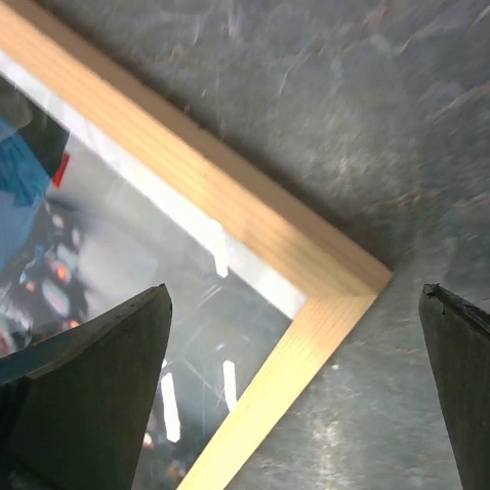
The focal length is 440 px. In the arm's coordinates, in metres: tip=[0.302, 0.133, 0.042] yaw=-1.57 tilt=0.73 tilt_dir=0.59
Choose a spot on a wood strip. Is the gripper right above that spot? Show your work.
Wood strip: pixel (327, 320)
Where the gripper would land: (322, 272)
Offset right in the image ~ 0.001 m
Offset up in the image ~ -0.022 m
Image right, in the arm's axes = (cos(yaw), sin(yaw)) = (cos(-1.57), sin(-1.57)) = (0.001, -1.000)
Image up, in the arm's axes = (-sin(yaw), cos(yaw)) = (1.000, 0.001)
Move = offset right * image right + offset up * image up = 0.001 * (0.001, -1.000) + (-0.022) * (1.000, 0.001) = (-0.022, -0.001) m
Goal = tip + move = (0.302, 0.133) + (-0.022, -0.001) = (0.280, 0.132) m
Length of the move = sqrt((-0.022)**2 + (-0.001)**2) = 0.022 m
Lined up (within 0.02 m)? 0.022 >= 0.02, so no
